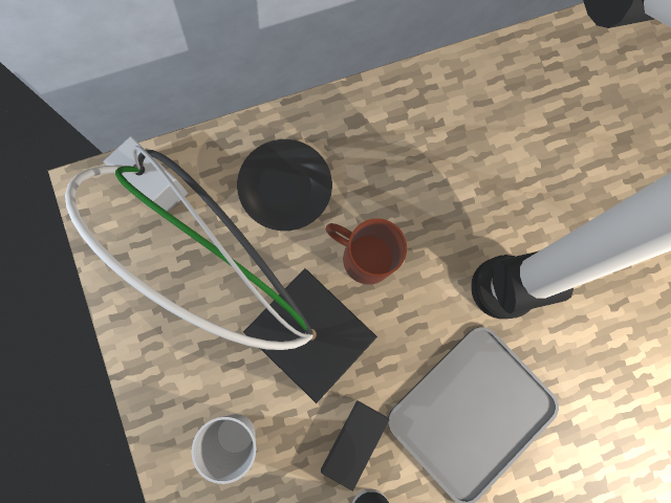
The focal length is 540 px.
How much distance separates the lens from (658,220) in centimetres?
39.6

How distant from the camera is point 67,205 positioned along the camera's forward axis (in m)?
0.565

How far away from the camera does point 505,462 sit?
764mm

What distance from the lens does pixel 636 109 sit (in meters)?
0.862

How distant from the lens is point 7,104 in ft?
5.397

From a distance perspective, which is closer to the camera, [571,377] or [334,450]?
[334,450]

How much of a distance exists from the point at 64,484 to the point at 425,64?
1.439 meters

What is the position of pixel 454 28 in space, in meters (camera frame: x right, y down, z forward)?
(0.264, -0.494, 1.198)

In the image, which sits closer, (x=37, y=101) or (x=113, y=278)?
(x=113, y=278)

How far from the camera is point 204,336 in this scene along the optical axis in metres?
0.774

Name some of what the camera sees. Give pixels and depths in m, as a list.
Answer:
- tray (473, 415): 0.773 m
- cup (224, 449): 0.748 m
- box (354, 445): 0.736 m
- plate (284, 184): 0.810 m

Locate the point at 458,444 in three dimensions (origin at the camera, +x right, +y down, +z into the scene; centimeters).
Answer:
(17.5, 27.4, 76.6)

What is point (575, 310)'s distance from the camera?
31.76 inches

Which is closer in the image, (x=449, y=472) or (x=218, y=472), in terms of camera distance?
(x=218, y=472)

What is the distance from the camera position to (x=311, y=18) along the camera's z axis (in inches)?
37.92

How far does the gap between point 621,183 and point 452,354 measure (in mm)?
381

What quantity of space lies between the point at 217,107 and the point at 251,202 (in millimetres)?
461

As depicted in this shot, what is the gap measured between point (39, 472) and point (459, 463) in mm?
1269
